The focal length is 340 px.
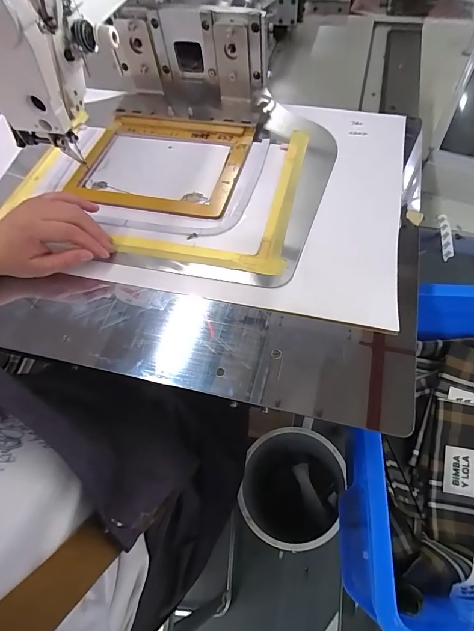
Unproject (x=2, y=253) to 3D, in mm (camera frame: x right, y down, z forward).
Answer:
(-238, -62, 364)

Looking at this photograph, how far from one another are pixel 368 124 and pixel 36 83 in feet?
1.305

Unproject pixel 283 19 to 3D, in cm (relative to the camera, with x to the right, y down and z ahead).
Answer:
(8.0, -49.5, 60.3)

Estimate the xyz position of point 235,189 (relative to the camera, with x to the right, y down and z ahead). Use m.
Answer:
(-0.001, -0.158, 0.441)

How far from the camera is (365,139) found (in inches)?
18.51

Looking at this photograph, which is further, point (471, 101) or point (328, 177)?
point (471, 101)

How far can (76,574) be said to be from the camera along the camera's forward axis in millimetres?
176

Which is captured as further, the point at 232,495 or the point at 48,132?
the point at 232,495

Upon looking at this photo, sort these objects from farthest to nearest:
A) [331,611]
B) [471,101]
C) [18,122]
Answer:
1. [331,611]
2. [471,101]
3. [18,122]

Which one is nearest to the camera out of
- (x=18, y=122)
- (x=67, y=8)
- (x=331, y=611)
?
(x=67, y=8)

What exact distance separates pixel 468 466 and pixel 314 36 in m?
0.734

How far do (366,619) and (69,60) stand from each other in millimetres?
1194

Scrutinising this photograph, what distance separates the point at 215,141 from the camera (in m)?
0.488

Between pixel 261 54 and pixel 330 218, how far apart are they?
250 mm

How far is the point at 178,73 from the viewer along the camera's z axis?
0.518 meters

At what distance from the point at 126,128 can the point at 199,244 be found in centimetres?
25.8

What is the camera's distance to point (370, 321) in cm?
31.4

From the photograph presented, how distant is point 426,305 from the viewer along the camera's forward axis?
431 millimetres

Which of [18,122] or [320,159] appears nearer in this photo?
[18,122]

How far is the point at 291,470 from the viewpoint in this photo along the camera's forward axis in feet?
3.159

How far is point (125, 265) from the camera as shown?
0.387 meters

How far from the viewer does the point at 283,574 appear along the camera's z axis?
0.886 metres

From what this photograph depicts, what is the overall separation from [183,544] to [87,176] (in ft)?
1.570
